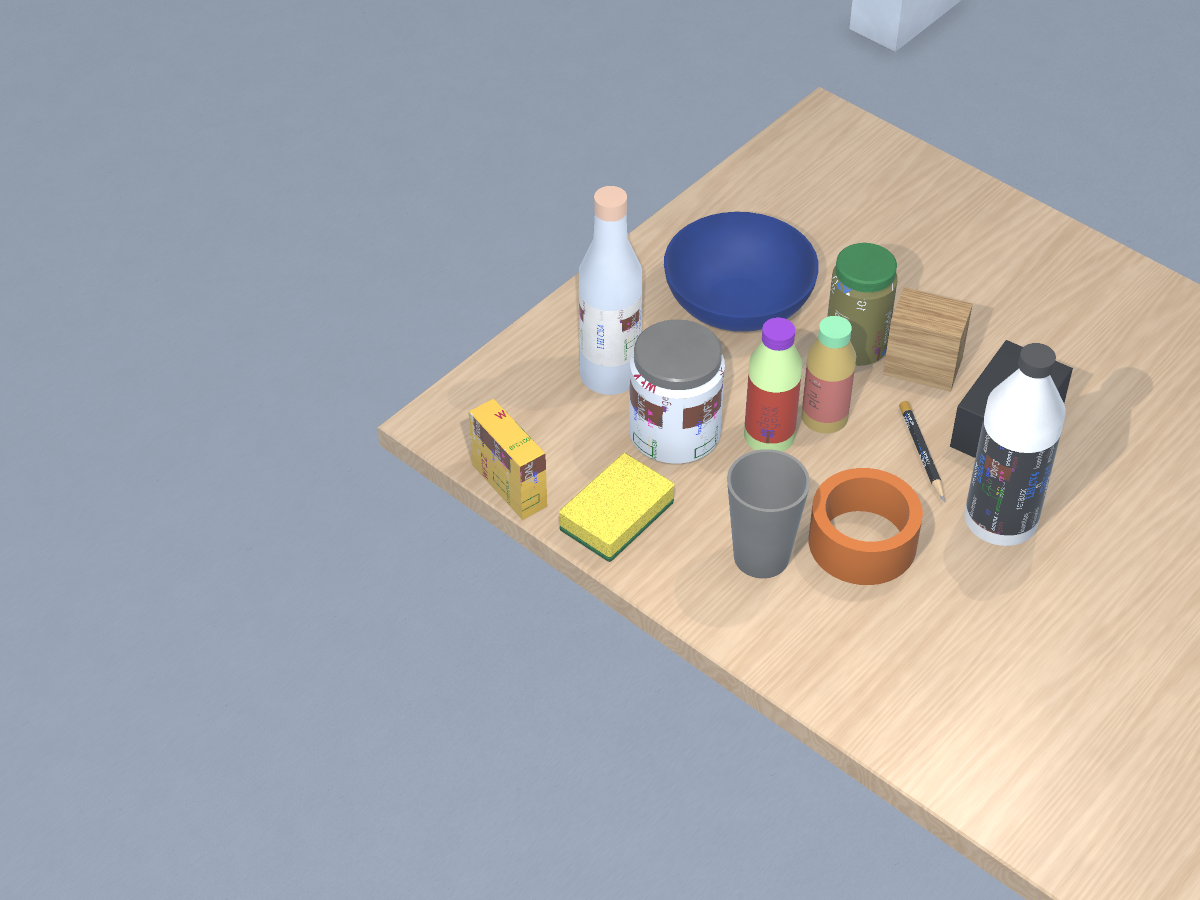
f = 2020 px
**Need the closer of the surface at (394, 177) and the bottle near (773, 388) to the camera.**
the bottle near (773, 388)

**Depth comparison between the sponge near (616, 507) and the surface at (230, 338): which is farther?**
the surface at (230, 338)

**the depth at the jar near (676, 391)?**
1.86 m

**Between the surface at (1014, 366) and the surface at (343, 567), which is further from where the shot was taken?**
the surface at (343, 567)

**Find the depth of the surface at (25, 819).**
2.57 m

